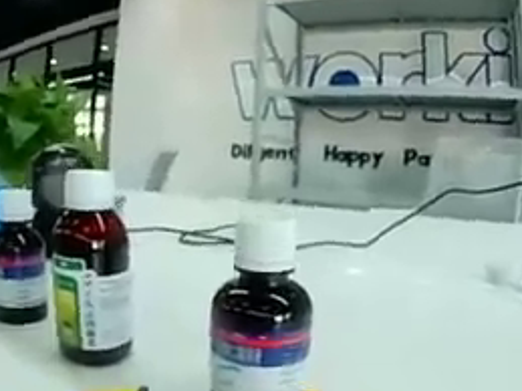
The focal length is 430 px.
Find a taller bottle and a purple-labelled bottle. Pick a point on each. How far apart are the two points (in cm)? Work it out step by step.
Taller bottle: at (91, 269), depth ≈ 22.6 cm
Purple-labelled bottle: at (261, 329), depth ≈ 17.8 cm
Gap across the image ≈ 9.3 cm
Depth gap = 22.6 − 17.8 = 4.8 cm
Straight-line distance = √(gap across the image² + depth gap²) = √(9.3² + 4.8²) = 10.5 cm
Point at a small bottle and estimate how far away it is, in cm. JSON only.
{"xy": [17, 263], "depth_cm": 28.2}
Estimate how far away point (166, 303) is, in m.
0.362
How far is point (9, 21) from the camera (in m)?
4.444
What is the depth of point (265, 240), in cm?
18.4
